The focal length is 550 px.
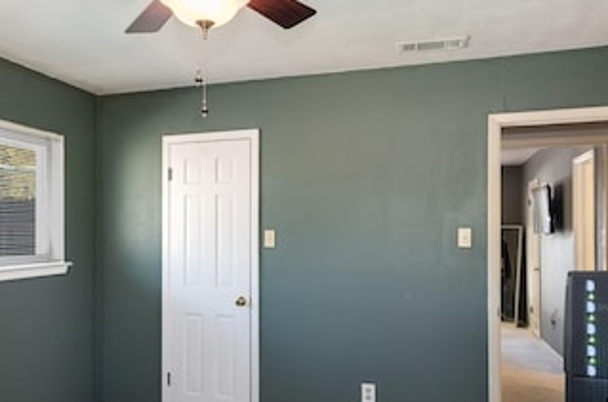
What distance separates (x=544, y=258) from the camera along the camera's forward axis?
7255mm

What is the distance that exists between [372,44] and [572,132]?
2.46 m

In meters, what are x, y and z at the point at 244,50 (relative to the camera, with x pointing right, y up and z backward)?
(-0.35, 0.84, -3.08)

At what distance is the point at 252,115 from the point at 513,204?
20.5 feet

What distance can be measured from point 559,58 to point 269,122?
169 cm

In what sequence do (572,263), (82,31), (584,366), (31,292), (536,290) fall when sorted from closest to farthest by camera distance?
(584,366), (82,31), (31,292), (572,263), (536,290)

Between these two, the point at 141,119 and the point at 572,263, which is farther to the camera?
the point at 572,263

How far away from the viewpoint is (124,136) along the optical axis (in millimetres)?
3874

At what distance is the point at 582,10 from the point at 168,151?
8.19 feet

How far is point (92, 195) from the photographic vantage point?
152 inches

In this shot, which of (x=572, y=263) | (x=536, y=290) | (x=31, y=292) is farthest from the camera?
(x=536, y=290)

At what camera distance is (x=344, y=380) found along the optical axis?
3.52m

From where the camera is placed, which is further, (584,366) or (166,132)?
(166,132)

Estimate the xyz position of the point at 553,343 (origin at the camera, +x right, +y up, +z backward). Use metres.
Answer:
(2.62, -1.56, -6.41)

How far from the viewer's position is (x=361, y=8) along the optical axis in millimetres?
2566

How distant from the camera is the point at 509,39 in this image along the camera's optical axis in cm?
312

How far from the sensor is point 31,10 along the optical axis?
2.33 meters

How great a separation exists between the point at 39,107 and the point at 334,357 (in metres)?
2.47

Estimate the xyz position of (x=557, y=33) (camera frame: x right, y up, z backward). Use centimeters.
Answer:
(125, 85, -308)

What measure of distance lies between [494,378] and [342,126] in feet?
5.72

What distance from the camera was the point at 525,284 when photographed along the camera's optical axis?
831 centimetres

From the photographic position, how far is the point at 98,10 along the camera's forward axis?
2375 mm
